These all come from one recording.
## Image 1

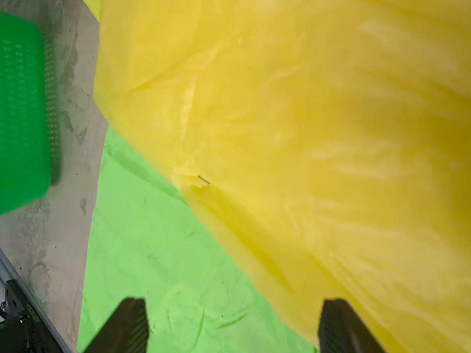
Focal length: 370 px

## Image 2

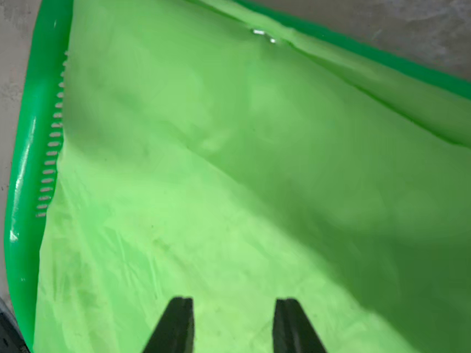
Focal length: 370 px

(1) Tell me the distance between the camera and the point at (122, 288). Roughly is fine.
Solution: approx. 196 mm
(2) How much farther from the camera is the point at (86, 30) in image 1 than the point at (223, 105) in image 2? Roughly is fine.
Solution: 237 mm
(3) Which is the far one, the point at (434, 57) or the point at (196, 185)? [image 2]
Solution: the point at (434, 57)
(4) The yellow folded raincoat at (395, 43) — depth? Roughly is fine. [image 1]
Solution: approx. 123 mm
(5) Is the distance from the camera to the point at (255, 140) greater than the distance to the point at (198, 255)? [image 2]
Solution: no
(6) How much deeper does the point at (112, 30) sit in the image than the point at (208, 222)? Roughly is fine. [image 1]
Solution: approx. 47 mm
